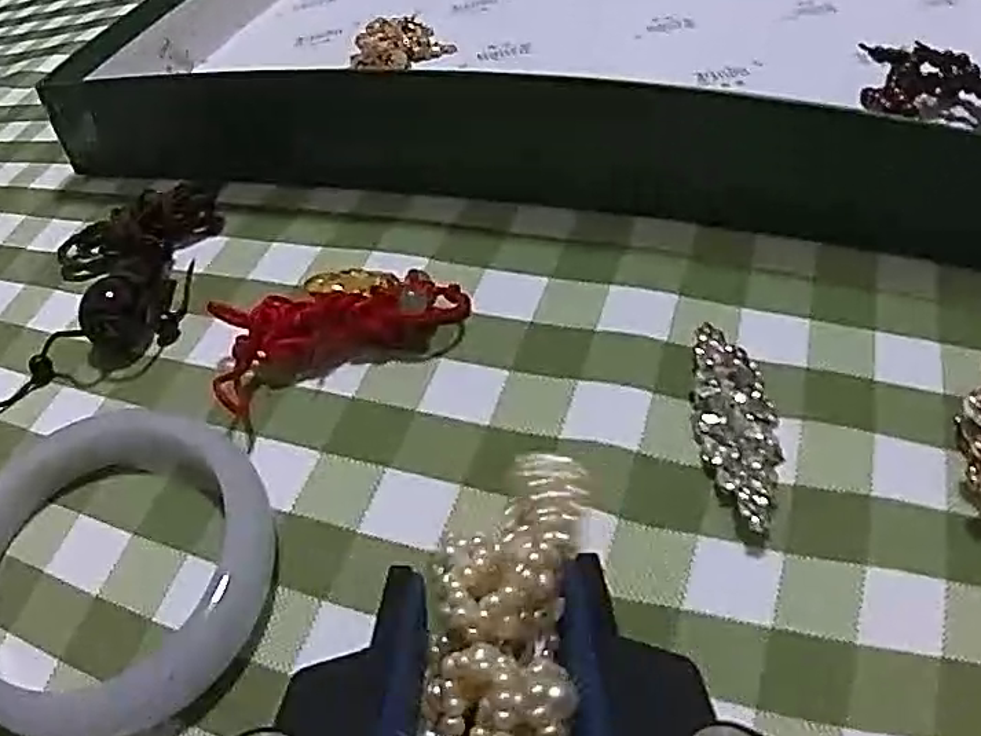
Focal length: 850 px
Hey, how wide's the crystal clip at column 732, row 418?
Approximately 0.6 in.
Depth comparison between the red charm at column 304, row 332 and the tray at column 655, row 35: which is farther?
The tray.
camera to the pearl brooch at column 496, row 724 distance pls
Approximately 4.1 in.
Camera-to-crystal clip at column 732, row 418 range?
Approximately 5.8 in.
